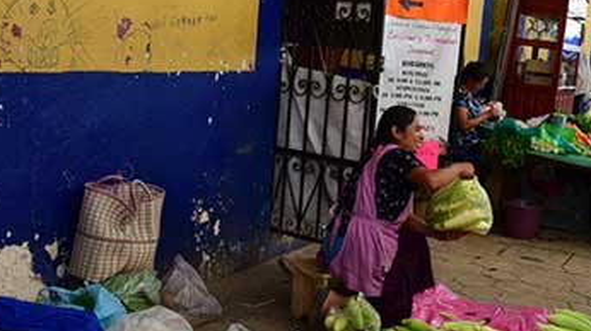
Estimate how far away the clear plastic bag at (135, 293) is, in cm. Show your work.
Edge pixels: (103, 285), (161, 285)
Physical size ~ 31.8 cm
Size in pixels = 161 - 103 = 58 px
Focal length ~ 830 px
Depth = focal length * physical size / size in pixels = 830 * 31.8 / 58 = 455.1 cm
